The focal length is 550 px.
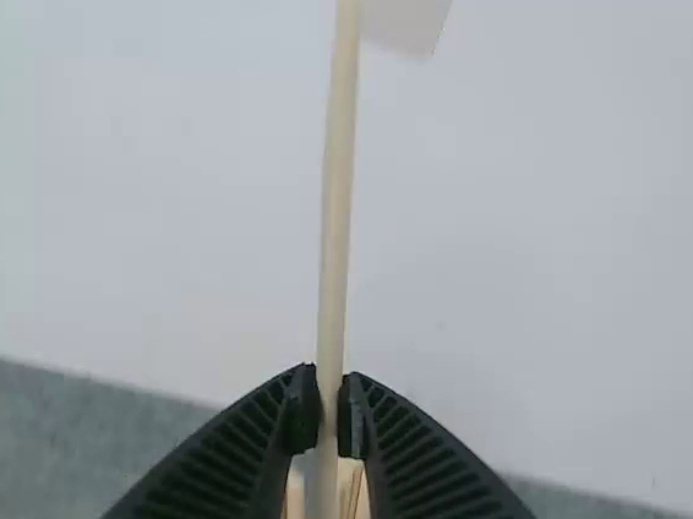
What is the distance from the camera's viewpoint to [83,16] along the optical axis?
0.412m

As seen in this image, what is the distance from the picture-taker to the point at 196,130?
1.438ft

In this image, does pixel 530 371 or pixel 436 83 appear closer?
pixel 436 83

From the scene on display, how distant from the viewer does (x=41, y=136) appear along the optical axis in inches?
17.64

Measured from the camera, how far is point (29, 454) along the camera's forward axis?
0.390 metres

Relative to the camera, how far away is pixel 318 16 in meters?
0.400

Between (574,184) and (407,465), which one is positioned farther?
(574,184)

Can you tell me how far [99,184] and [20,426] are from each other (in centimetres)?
19.3

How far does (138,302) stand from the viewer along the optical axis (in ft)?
1.617

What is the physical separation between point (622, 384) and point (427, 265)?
0.217 m

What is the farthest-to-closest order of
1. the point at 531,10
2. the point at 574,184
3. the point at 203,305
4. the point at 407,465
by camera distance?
the point at 203,305 → the point at 574,184 → the point at 531,10 → the point at 407,465

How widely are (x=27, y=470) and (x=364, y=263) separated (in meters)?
0.284

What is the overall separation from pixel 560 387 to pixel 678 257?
0.153 m

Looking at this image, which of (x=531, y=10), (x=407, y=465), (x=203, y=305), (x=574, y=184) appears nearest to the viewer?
(x=407, y=465)

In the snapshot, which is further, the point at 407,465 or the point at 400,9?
the point at 400,9

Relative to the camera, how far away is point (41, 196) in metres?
0.466

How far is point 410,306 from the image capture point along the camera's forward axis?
0.482 meters

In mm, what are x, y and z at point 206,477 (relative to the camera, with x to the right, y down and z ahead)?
(-22, 35, 89)

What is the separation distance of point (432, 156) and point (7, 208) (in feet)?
1.154

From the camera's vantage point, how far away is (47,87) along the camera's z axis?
0.434 meters

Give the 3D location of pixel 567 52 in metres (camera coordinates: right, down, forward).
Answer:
(0.160, -0.150, 0.399)

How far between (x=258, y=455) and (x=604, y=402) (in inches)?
19.39

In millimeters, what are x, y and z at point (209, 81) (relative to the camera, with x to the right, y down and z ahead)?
(-102, -133, 424)
